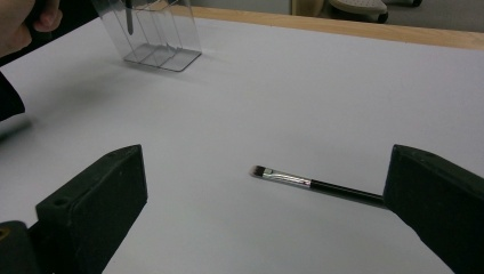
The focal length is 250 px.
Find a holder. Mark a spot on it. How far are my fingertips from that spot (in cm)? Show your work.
Where the fingertips would meet: at (261, 151), depth ≈ 11.2 cm
Holder: at (150, 25), depth ≈ 31.2 cm
Ahead = object depth - fingertip depth = 31.2 - 11.2 = 20.0 cm
Right of the fingertips ≈ -12.4 cm
Down from the fingertips ≈ -14.6 cm
Total distance = √(ahead² + right² + down²) = √(20.0² + (-12.4)² + (-14.6)²) = 27.7 cm
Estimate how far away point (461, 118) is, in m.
0.236
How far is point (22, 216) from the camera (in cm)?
22.0
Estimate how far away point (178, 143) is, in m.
0.259
